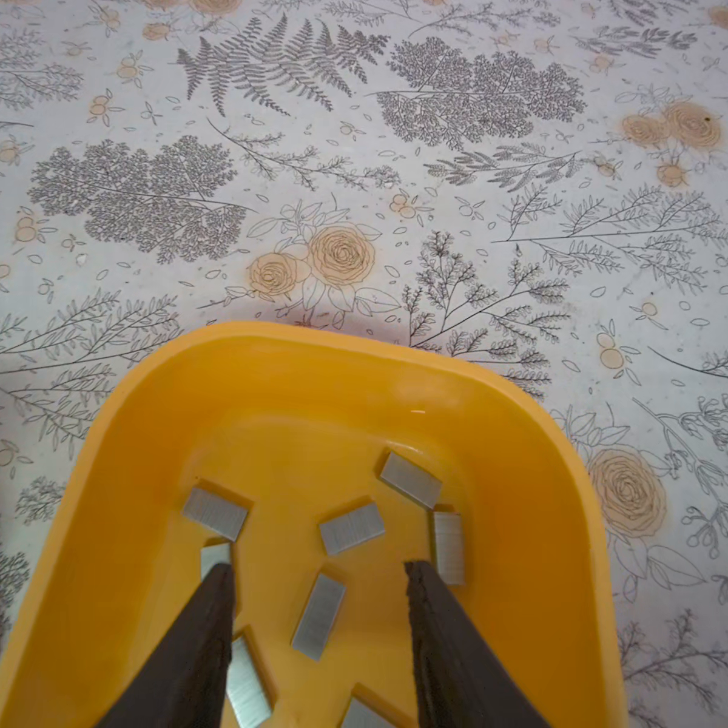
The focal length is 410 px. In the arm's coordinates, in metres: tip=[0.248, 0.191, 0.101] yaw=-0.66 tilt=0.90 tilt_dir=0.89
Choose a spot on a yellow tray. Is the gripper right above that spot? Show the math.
Yellow tray: pixel (187, 378)
Going straight down, the gripper lands at: (311, 571)
Gap right in the picture ≈ -0.048 m
Gap up in the picture ≈ 0.063 m
Picture right, in the arm's axes = (cos(yaw), sin(yaw)) = (cos(-0.66), sin(-0.66)) = (0.790, -0.613)
Picture up, in the arm's axes = (-sin(yaw), cos(yaw)) = (0.613, 0.790)
Move = gap right × picture right + gap up × picture up = -0.048 × (0.790, -0.613) + 0.063 × (0.613, 0.790) = (0.001, 0.079) m
Goal = tip + move = (0.248, 0.191) + (0.001, 0.079) = (0.249, 0.270) m
Length of the move = √(0.001² + 0.079²) = 0.079 m
Lined up (within 0.02 m)? 0.079 ≥ 0.02, so no
